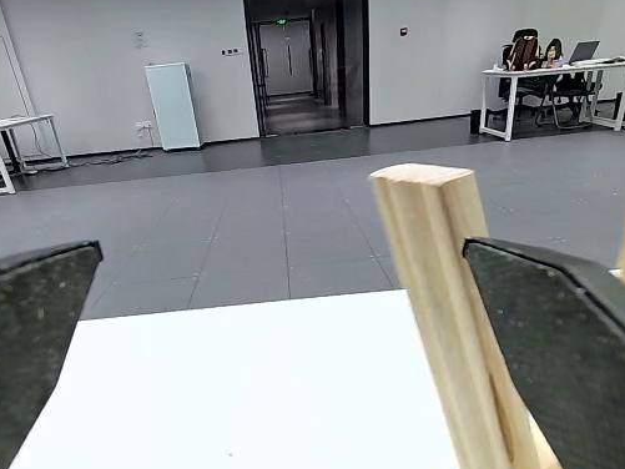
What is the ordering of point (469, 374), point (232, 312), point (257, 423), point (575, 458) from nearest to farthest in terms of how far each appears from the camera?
point (575, 458) < point (469, 374) < point (257, 423) < point (232, 312)

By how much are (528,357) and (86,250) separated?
0.10m

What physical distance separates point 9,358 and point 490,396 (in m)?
0.15

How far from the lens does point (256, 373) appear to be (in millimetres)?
395

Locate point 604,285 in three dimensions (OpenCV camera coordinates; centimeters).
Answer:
(4.8, 0.8, 6.2)

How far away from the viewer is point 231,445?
0.32 meters

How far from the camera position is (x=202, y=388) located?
15.03 inches

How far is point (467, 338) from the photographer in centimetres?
12.6

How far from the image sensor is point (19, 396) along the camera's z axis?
0.07 metres

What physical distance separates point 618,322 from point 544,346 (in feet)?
0.06

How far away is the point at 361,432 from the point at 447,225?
0.854 feet

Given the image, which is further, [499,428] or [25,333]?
[499,428]

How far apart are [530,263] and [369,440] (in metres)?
0.29

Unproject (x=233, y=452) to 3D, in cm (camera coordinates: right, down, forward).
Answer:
(-6.5, 18.0, 30.8)

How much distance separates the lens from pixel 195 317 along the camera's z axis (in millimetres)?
504

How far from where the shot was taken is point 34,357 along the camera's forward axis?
7.2cm

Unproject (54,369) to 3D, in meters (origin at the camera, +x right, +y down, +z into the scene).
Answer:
(-0.054, 0.028, 0.078)

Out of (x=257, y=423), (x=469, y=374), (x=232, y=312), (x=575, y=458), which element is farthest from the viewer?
(x=232, y=312)

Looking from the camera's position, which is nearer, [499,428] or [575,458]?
[575,458]

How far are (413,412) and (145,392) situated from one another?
0.873 ft

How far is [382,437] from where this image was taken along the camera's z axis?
1.022 ft

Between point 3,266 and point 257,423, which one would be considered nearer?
point 3,266

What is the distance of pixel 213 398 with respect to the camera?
14.46 inches
